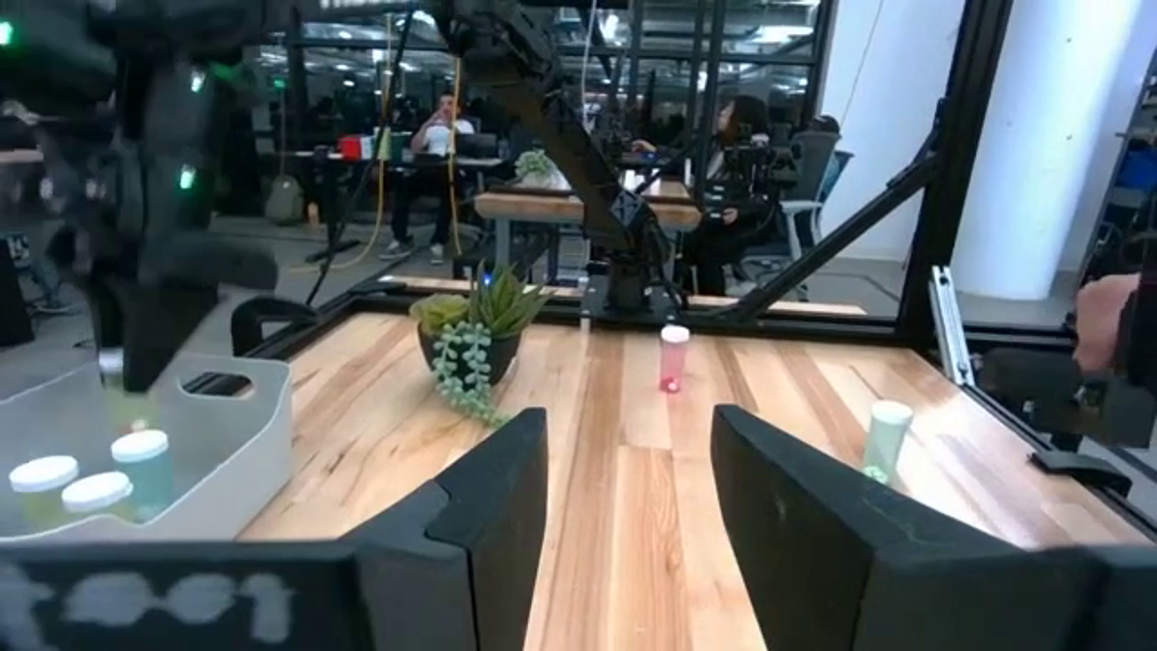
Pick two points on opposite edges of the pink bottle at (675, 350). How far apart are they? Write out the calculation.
True size ≈ 6.6 cm
Edges: (675, 326), (675, 391)
Apparent size = 391 - 326 = 65 px
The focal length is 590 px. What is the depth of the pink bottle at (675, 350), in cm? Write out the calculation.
Depth = focal length × true size / apparent size = 590 × 6.6 / 65 = 59.9 cm
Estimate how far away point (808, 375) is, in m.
0.647
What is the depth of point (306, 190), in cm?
402.0
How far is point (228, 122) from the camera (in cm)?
36.1
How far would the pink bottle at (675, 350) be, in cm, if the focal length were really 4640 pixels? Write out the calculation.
Depth = focal length × true size / apparent size = 4640 × 6.6 / 65 = 471.1 cm
